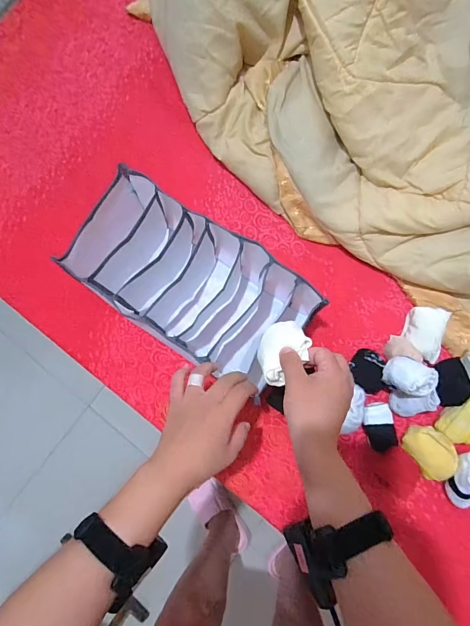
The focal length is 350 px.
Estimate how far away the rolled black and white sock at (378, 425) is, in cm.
51.0
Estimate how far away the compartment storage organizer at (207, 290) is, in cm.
54.7
